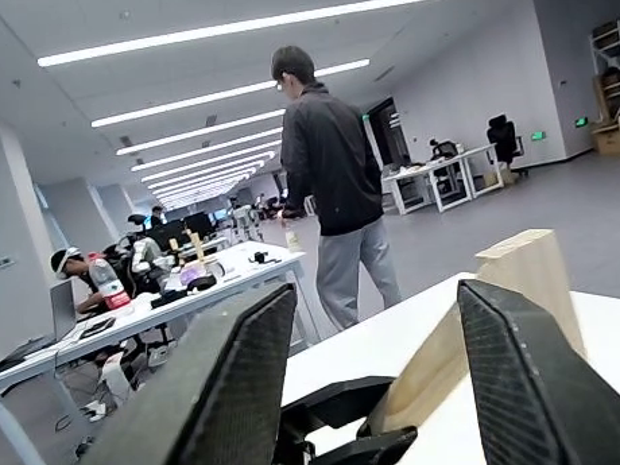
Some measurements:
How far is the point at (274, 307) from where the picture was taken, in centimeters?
It's roughly 8.7 centimeters from the lens.
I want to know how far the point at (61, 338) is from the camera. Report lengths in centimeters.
Estimated at 174.3 centimeters.
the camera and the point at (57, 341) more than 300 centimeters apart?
No.
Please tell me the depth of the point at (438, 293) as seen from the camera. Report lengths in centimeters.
I'd say 83.4 centimeters.
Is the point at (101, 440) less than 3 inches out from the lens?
Yes.
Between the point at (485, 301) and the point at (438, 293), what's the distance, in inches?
About 31.6 inches, straight-line.
